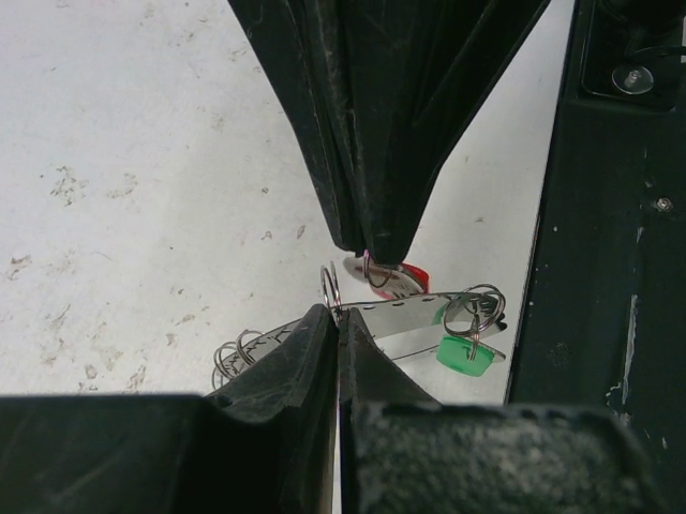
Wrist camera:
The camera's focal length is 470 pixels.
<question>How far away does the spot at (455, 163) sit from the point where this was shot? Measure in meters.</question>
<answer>0.342 m</answer>
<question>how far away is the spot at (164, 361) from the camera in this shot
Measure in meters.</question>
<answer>0.303 m</answer>
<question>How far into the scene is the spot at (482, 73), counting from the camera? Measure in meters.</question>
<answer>0.102 m</answer>
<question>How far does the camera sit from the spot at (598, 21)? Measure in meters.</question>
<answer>0.373 m</answer>
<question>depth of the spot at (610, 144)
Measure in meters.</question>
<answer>0.337 m</answer>
